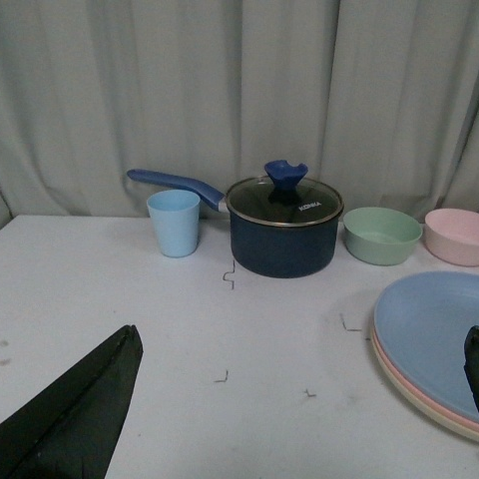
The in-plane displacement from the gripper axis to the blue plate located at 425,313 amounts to 19.7 centimeters right and 24.7 centimeters down.
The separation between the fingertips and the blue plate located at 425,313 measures 43.7 centimeters.
